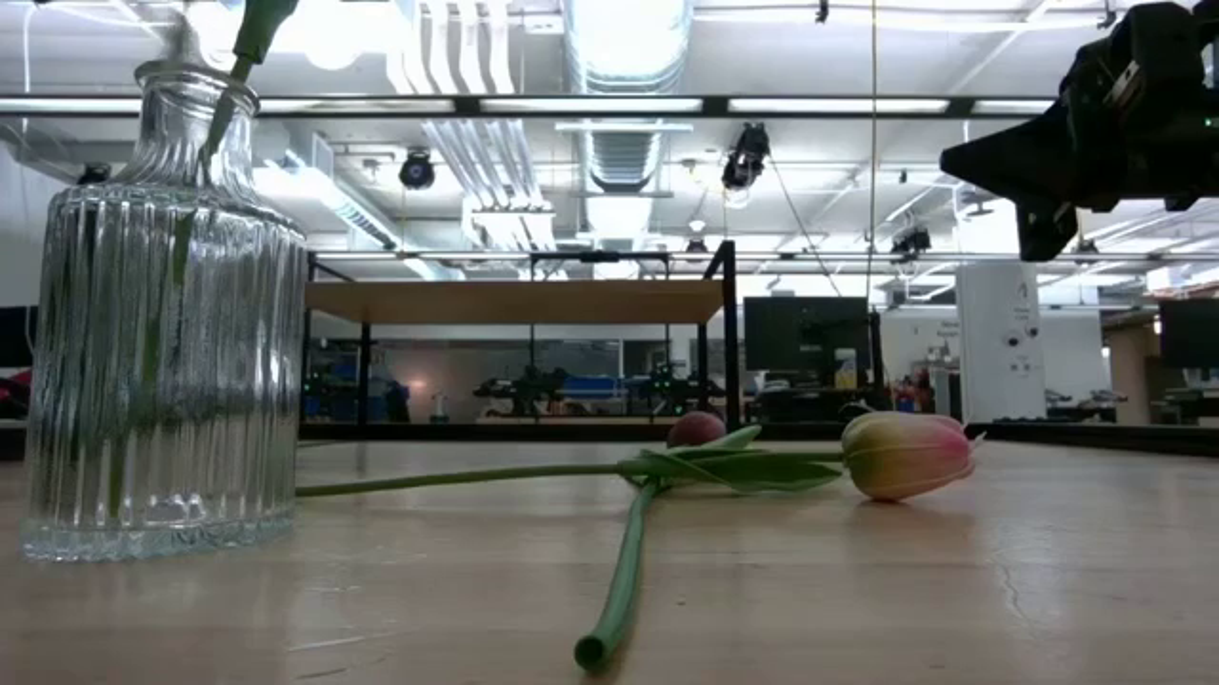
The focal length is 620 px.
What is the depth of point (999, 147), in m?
0.405
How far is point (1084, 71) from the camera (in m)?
0.420
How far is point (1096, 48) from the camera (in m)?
0.403
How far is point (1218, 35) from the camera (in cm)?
39.1
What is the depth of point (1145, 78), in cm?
31.7
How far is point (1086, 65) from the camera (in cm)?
41.7
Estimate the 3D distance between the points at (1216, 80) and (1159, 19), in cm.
11.8
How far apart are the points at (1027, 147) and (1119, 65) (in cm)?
7.5
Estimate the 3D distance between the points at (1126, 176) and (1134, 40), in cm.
8.2
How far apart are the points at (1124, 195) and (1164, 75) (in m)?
0.100
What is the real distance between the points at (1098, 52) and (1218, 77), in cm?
7.0
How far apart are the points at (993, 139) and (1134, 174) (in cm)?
7.9
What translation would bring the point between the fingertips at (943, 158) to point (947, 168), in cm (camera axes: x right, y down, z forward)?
0.2, 0.7, -0.2
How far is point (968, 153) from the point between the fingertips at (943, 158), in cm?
1.5
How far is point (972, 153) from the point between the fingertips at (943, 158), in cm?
1.8
